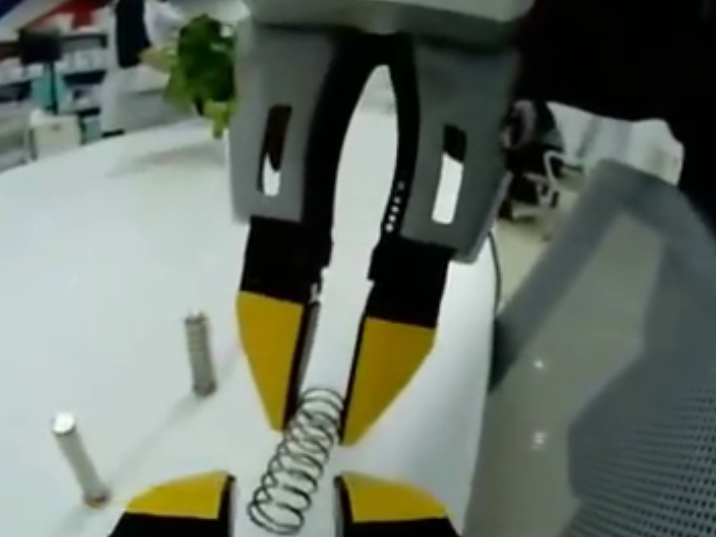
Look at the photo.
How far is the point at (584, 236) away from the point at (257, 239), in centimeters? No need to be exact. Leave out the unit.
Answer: 28
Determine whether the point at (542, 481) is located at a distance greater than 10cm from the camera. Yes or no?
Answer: Yes
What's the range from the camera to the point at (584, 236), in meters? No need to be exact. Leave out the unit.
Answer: 0.30
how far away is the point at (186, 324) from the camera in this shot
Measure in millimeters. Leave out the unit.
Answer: 235
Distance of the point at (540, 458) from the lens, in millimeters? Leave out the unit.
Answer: 224
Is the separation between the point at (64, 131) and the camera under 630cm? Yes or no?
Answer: Yes
